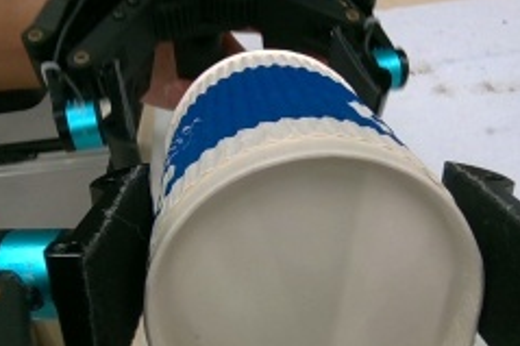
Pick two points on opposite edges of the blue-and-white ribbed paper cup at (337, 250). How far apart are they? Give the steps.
Actual size: about 5.6 cm
Edge pixels: (153, 240), (479, 258)
Size in the image = sqrt((479 - 153)^2 + (258 - 240)^2) = 326 px
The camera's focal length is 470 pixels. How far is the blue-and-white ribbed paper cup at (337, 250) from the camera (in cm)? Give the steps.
Distance from the camera = focal length * actual size / size in the image = 470 * 5.6 / 326 = 8.1 cm
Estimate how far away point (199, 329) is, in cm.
8.4
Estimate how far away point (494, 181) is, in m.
0.094
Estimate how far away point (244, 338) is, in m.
0.084
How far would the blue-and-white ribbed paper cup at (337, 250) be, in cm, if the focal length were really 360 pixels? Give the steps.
Distance from the camera = focal length * actual size / size in the image = 360 * 5.6 / 326 = 6.2 cm
